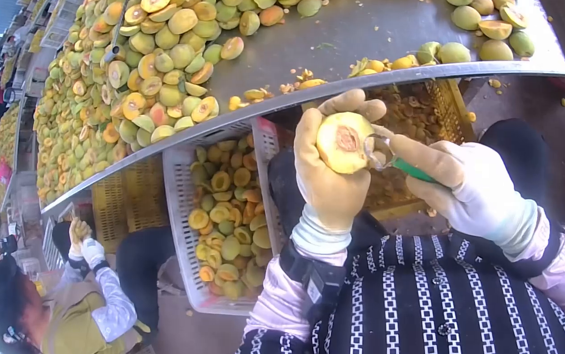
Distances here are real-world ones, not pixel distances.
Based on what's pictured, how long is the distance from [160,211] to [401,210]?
105.8 centimetres

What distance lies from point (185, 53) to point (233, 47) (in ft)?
0.368

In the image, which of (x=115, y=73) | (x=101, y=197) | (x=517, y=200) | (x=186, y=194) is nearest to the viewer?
(x=517, y=200)

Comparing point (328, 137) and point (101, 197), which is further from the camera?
point (101, 197)

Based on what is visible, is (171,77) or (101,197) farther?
(101,197)

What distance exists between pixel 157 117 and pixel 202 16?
0.252 metres

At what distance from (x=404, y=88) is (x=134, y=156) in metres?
0.818

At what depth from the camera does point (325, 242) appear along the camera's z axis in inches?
11.09

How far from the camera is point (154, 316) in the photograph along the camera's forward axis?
0.896 m

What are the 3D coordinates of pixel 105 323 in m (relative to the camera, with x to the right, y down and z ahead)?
(-0.573, 0.406, 0.630)

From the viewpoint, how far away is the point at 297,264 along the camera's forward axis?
288 mm

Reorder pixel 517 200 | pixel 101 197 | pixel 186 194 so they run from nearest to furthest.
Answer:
pixel 517 200
pixel 186 194
pixel 101 197

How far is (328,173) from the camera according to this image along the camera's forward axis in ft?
0.844

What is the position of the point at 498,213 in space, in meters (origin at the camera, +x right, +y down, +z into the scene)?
(0.184, 0.027, 0.182)

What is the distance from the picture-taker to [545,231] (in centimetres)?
16.9

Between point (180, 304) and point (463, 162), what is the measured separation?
1367 mm

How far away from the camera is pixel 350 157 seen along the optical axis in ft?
0.851

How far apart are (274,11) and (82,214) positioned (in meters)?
1.475

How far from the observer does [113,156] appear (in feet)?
2.377

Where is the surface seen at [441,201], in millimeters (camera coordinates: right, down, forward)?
(138, 19, 211)

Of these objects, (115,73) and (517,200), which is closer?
(517,200)

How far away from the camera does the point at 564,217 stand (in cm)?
50.6

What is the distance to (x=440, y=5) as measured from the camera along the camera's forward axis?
403mm
